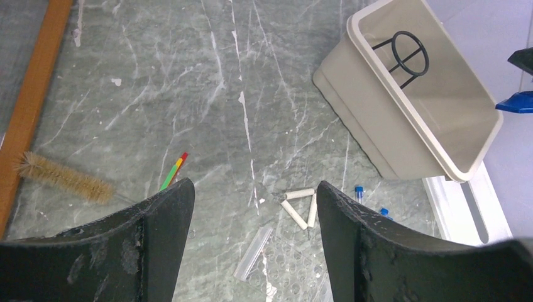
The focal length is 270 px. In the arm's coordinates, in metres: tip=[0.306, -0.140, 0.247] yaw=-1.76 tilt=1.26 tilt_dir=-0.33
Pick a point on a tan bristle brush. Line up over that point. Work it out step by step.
Tan bristle brush: pixel (38, 169)
Spot straight below the gripper: (186, 220)
Offset right in the picture: about -0.164 m
Offset up in the picture: about 0.041 m
Picture right, in the arm's axes = (cos(yaw), sin(yaw)) = (cos(-1.76), sin(-1.76)) = (-0.188, -0.982)
Picture up, in the arm's axes = (-sin(yaw), cos(yaw)) = (0.982, -0.188)
Move = offset right * picture right + offset up * picture up = -0.164 * (-0.188, -0.982) + 0.041 * (0.982, -0.188) = (0.071, 0.153) m
Goal = tip + move = (0.306, -0.140) + (0.071, 0.153) = (0.377, 0.013) m
Distance to move = sqrt(0.071^2 + 0.153^2) = 0.169 m
Lined up already (within 0.02 m)? 0.169 >= 0.02, so no
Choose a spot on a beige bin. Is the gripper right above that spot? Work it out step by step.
Beige bin: pixel (424, 127)
Spot straight below the gripper: (186, 220)
Offset right in the picture: about 0.284 m
Offset up in the picture: about 0.128 m
Picture right, in the arm's axes = (cos(yaw), sin(yaw)) = (cos(-1.76), sin(-1.76)) = (-0.188, -0.982)
Picture up, in the arm's axes = (-sin(yaw), cos(yaw)) = (0.982, -0.188)
Move = offset right * picture right + offset up * picture up = 0.284 * (-0.188, -0.982) + 0.128 * (0.982, -0.188) = (0.072, -0.303) m
Goal = tip + move = (0.306, -0.140) + (0.072, -0.303) = (0.378, -0.443) m
Distance to move = sqrt(0.072^2 + (-0.303)^2) = 0.311 m
Lined up (within 0.02 m)? 0.311 >= 0.02, so no
